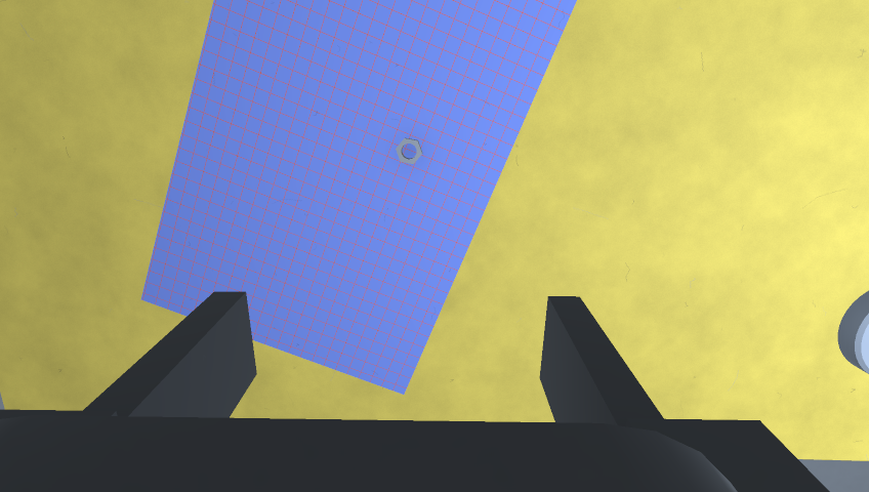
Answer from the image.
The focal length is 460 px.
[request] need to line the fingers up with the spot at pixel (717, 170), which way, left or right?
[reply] Right.
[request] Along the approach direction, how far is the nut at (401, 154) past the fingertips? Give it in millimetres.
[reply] Approx. 293 millimetres.
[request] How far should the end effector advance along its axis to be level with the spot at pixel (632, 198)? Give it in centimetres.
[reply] Approx. 29.9 centimetres.
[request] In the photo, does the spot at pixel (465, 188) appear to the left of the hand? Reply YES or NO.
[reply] NO.
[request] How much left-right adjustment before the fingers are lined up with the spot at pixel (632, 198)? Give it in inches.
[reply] Right: 7.0 inches.
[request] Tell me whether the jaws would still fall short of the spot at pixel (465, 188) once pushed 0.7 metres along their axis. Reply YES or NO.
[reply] NO.
